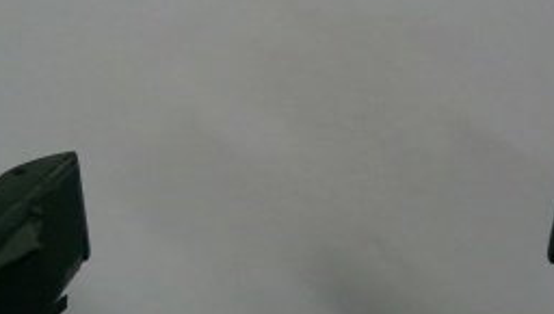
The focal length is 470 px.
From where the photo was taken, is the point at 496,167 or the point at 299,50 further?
the point at 299,50

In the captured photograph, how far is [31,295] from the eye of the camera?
2.84 inches

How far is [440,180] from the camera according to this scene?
0.17m

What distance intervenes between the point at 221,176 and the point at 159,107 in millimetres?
41

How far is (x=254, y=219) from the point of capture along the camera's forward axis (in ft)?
0.55

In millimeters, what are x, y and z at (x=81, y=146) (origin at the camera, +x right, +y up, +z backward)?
(-77, 4, -184)

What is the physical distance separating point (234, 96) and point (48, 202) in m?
0.12

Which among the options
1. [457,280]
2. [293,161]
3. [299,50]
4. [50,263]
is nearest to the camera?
[50,263]

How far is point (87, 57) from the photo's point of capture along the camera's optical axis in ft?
0.66

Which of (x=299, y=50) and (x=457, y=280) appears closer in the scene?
(x=457, y=280)

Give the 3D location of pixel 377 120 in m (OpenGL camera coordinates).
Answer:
(0.038, 0.014, -0.181)

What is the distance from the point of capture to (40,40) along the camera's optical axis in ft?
0.68

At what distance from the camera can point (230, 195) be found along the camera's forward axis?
171 mm

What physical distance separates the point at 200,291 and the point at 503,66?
14.4 cm

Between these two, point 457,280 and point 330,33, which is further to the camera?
point 330,33

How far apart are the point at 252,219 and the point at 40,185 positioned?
9.8 centimetres

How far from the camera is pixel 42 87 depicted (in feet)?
0.64

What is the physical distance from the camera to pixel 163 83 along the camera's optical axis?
0.635ft

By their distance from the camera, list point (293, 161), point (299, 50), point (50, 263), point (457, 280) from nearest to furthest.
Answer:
point (50, 263) → point (457, 280) → point (293, 161) → point (299, 50)

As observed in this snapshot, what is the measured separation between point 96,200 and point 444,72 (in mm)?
143

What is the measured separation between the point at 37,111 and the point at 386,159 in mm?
141

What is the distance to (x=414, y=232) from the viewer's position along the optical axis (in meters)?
0.16

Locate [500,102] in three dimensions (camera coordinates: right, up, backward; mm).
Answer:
(86, 21, -180)
